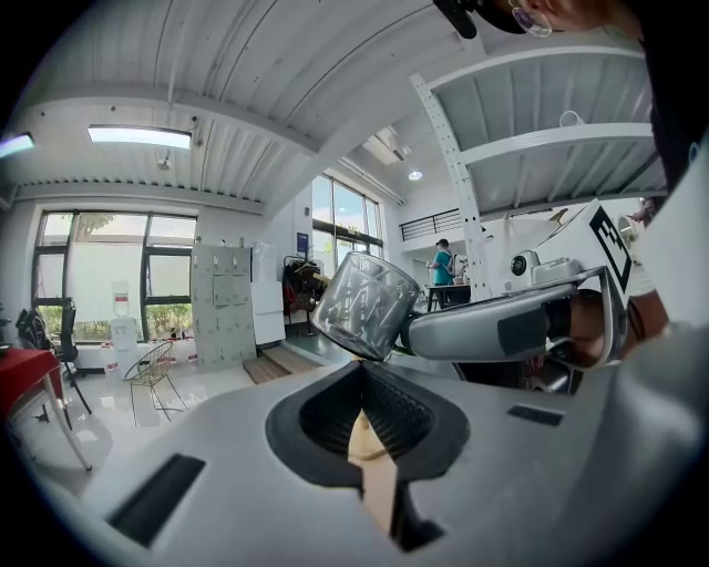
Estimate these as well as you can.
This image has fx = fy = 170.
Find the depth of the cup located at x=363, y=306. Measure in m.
0.09 m
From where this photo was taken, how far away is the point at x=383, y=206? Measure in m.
6.50 m
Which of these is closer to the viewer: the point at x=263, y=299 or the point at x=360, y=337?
The point at x=360, y=337
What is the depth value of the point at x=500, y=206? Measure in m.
0.72 m
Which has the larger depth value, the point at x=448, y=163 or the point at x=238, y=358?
The point at x=238, y=358
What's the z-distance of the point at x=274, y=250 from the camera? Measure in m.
2.73 m
